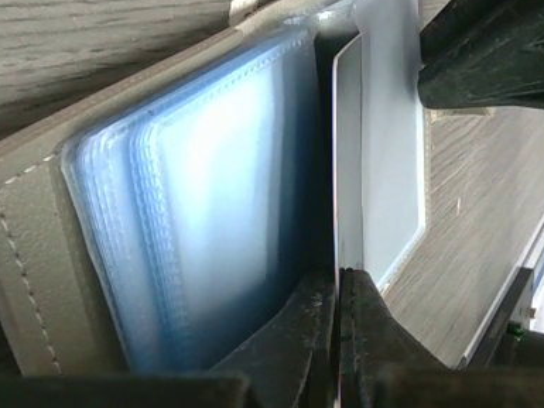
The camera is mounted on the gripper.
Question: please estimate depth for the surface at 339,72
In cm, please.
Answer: 13.6 cm.

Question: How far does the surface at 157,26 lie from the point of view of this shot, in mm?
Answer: 104 mm.

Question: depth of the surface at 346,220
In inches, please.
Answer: 6.0 in.

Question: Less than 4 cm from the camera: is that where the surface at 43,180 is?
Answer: No.

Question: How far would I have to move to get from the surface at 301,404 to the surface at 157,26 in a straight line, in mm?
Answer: 67 mm.

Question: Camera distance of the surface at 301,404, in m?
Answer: 0.070 m.

